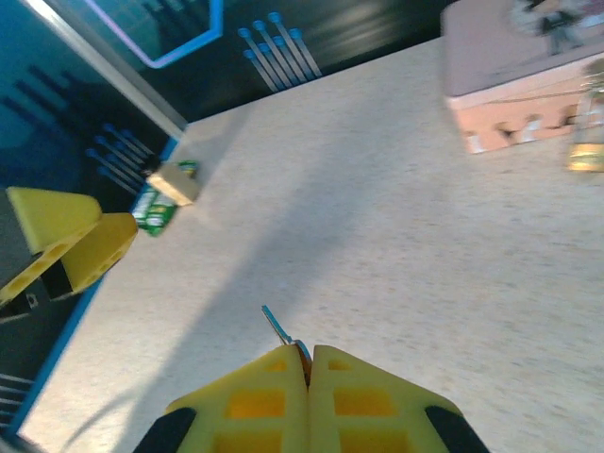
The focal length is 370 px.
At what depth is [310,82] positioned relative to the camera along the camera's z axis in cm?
70.7

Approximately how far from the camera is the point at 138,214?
29.57 inches

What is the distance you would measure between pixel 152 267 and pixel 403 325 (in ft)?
1.55

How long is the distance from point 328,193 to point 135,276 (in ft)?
1.32

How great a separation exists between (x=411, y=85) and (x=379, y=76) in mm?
71

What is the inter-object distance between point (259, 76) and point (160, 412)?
2.062 ft

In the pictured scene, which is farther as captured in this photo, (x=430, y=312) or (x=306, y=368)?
(x=430, y=312)

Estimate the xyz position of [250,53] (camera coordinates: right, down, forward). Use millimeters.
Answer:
(-103, -345, 716)

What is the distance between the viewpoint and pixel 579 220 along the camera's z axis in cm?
32.2

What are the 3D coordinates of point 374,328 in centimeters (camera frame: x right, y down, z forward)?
(7.1, 9.9, 37.1)

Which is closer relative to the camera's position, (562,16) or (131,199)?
(562,16)

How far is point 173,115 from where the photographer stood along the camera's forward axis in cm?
92.1

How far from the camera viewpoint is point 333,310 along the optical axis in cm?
40.9

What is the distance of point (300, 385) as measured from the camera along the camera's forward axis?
0.07 m

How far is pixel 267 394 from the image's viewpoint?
0.07 meters

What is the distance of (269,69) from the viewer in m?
0.74

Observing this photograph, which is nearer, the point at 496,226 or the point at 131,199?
the point at 496,226
